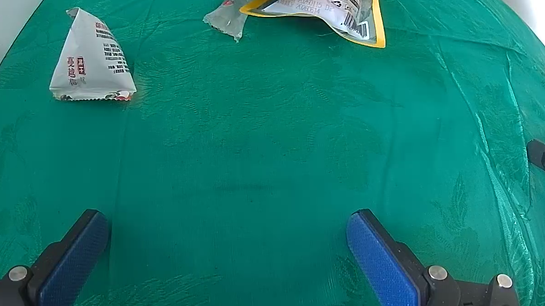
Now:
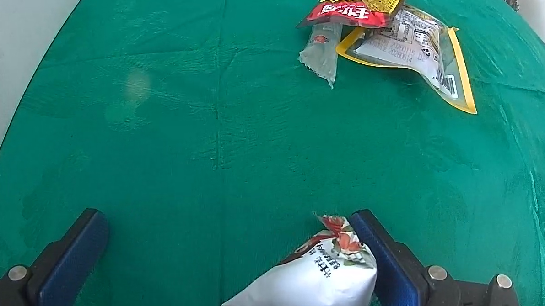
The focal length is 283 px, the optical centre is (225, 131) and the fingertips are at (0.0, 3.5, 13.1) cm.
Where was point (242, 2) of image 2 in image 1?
out of view
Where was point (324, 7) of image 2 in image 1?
out of view
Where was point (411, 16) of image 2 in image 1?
out of view
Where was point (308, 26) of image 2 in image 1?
out of view
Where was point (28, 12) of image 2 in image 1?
out of view
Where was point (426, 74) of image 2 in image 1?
[333, 21]
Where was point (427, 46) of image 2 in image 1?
out of view
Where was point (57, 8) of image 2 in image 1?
[22, 5]
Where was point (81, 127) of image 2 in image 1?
[34, 92]
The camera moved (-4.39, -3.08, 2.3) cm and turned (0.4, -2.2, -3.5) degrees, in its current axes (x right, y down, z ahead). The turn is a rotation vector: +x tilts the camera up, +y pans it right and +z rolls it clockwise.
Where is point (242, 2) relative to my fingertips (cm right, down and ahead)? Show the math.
In image 1: out of view, so can't triangulate
Depth by eye ≈ 21.4 cm
Right of the camera ≈ 1.4 cm
Down from the camera ≈ -10.6 cm
From the fingertips = (right, down, depth) - fingertips = (1.4, -10.6, 21.4) - (0.0, 3.5, 13.1) = (1.4, -14.1, 8.3) cm
Between the fingers? no
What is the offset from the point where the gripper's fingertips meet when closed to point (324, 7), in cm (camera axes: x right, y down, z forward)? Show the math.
In image 1: out of view, so can't triangulate
Depth by eye ≈ 17.2 cm
Right of the camera ≈ 6.8 cm
Down from the camera ≈ -8.5 cm
From the fingertips = (right, down, depth) - fingertips = (6.8, -8.5, 17.2) - (0.0, 3.5, 13.1) = (6.8, -12.0, 4.1) cm
Between the fingers? no
